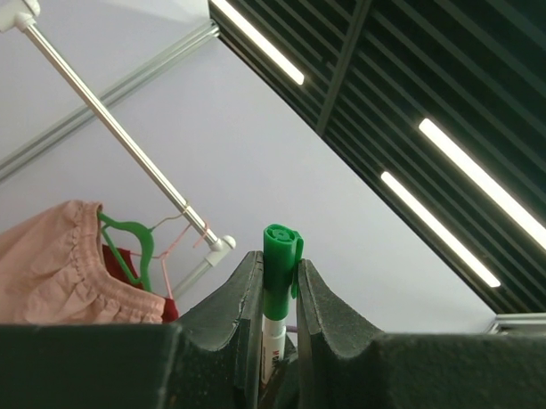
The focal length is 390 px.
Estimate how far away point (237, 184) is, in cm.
89.8
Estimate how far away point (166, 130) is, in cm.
92.1
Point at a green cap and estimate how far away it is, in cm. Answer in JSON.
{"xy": [284, 242], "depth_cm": 12.6}
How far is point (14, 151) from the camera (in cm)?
85.1
